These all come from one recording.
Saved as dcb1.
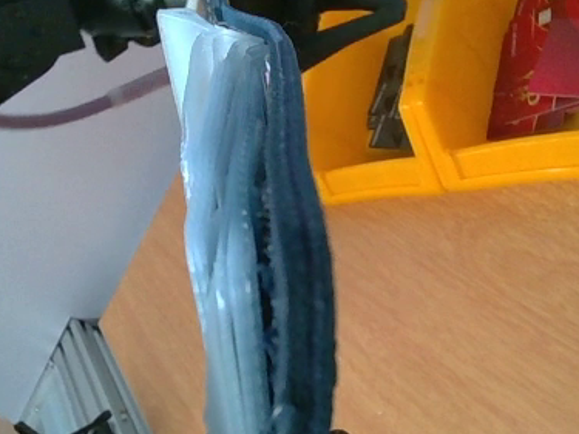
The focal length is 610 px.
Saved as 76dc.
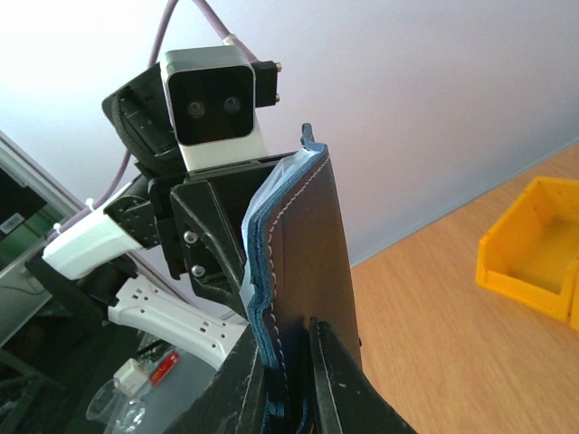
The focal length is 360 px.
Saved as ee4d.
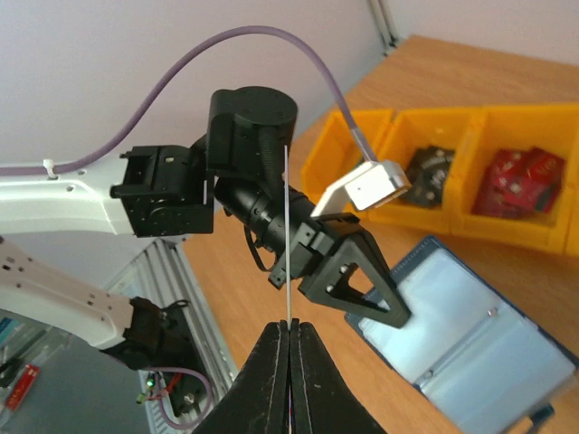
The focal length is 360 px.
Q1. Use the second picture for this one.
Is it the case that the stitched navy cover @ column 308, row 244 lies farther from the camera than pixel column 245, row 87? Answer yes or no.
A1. no

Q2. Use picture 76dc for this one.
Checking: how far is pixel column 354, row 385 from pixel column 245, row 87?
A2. roughly 6.1 in

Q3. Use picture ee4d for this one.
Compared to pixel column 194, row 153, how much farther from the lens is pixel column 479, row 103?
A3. roughly 10.0 in

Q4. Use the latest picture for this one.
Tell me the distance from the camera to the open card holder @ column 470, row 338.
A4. roughly 10.0 in

